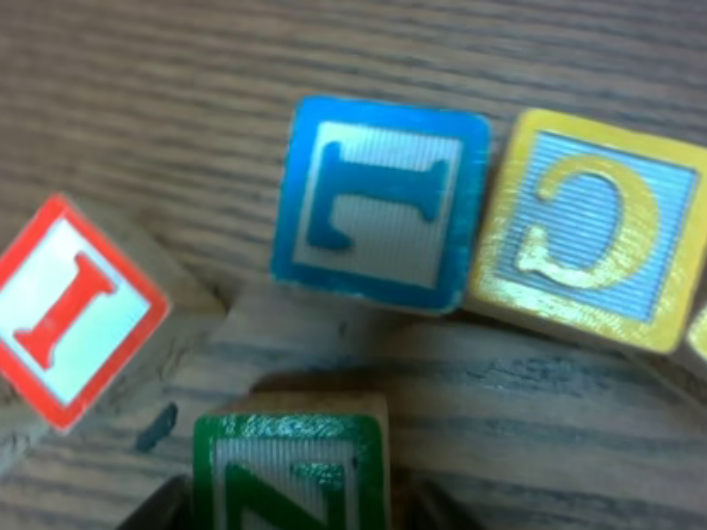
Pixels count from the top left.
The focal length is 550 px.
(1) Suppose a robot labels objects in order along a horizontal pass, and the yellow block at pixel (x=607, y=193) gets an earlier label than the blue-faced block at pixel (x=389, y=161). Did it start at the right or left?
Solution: right
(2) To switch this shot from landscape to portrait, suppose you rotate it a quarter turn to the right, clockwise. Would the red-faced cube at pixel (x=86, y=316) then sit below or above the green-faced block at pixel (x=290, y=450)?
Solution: above
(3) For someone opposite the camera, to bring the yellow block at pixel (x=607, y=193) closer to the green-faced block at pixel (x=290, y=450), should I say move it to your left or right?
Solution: right
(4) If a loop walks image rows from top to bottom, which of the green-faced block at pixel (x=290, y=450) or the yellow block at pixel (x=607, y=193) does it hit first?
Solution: the yellow block
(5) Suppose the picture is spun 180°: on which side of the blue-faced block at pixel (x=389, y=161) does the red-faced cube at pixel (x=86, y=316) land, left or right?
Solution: right
